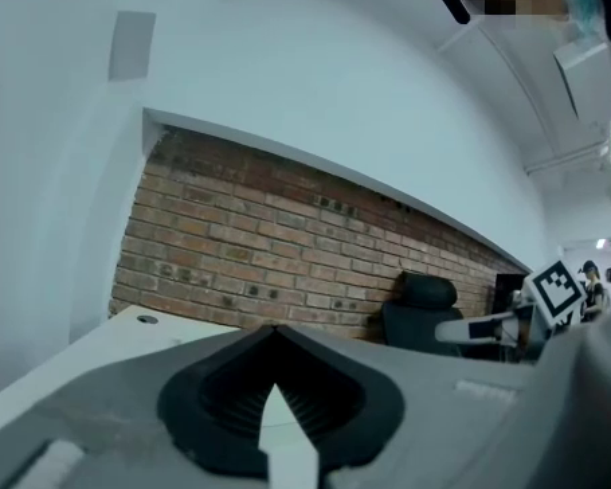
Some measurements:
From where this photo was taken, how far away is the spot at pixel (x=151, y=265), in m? 0.570 m from the camera.
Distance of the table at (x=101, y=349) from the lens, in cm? Around 26.8 cm.
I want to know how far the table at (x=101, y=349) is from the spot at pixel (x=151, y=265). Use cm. They're about 35.8 cm apart.
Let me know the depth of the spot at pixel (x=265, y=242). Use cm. I'd say 74.0 cm.
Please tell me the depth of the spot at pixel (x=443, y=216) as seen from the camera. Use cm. 101.6 cm from the camera.
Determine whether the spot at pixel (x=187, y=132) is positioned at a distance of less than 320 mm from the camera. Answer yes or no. No
